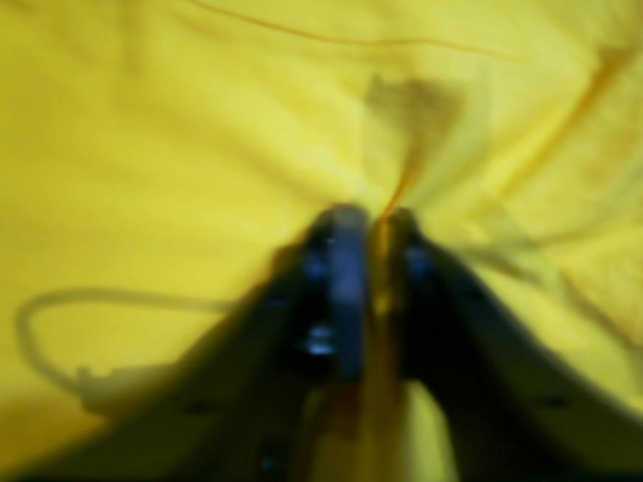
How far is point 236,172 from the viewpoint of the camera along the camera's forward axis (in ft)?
0.359

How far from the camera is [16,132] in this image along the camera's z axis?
0.104m

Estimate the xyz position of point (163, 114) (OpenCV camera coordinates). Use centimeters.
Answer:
(-3.9, -3.2, 10.8)

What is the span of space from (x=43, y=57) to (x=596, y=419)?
13.5 cm

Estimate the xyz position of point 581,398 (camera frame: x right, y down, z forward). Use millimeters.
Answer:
(37, 22, 52)

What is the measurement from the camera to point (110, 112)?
107mm

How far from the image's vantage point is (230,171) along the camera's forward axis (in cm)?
10.9

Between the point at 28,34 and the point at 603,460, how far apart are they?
0.460 ft

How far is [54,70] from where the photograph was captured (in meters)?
0.106

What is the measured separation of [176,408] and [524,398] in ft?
0.161

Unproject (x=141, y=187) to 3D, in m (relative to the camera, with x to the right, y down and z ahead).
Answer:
(-0.044, -0.013, 0.107)

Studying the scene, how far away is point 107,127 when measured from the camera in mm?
107

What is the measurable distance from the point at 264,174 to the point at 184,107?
0.085 feet

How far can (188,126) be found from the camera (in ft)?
0.357

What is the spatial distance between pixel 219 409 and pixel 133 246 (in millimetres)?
61

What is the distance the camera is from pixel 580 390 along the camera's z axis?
54 mm

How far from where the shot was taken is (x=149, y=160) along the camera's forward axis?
0.108 m
